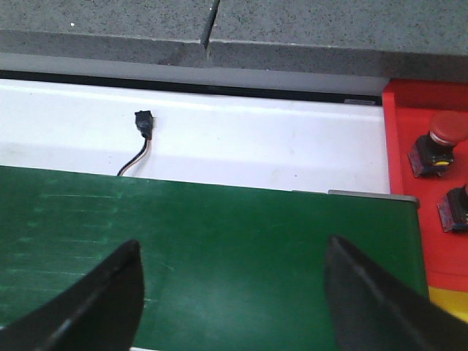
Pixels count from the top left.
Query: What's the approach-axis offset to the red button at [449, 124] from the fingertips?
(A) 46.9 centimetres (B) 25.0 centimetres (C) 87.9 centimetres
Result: B
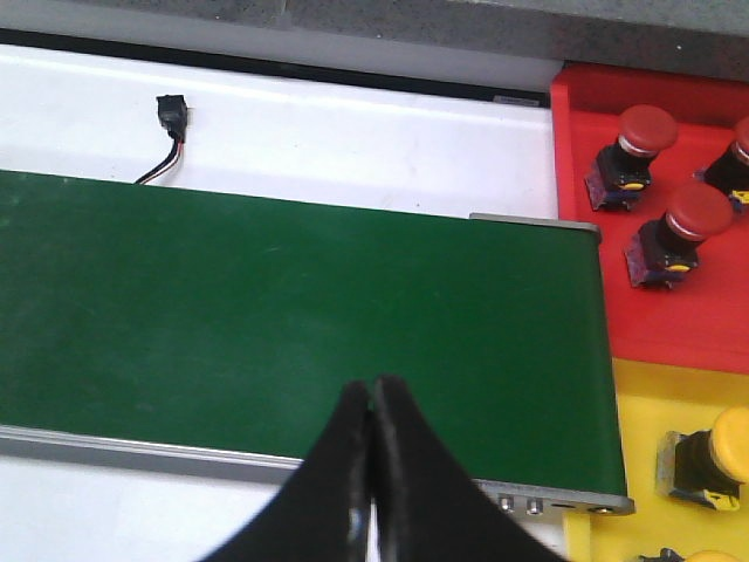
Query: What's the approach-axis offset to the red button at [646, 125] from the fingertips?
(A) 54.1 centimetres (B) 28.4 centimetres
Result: B
